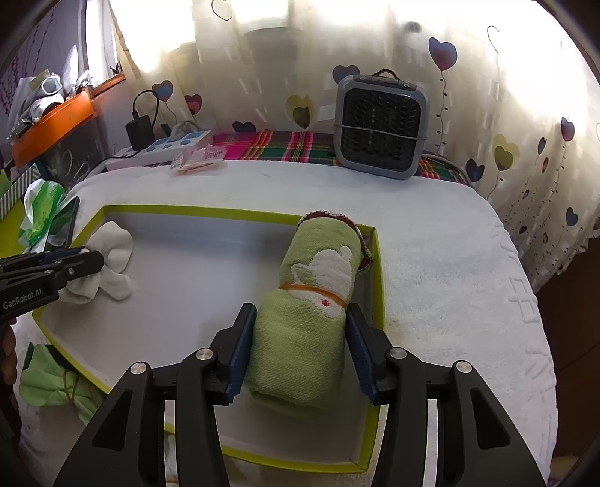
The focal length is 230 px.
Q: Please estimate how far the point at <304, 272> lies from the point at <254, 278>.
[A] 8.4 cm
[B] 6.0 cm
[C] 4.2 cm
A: B
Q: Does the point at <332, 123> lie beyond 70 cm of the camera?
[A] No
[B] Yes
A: A
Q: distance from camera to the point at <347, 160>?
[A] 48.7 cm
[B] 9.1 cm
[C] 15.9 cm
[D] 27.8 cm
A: D
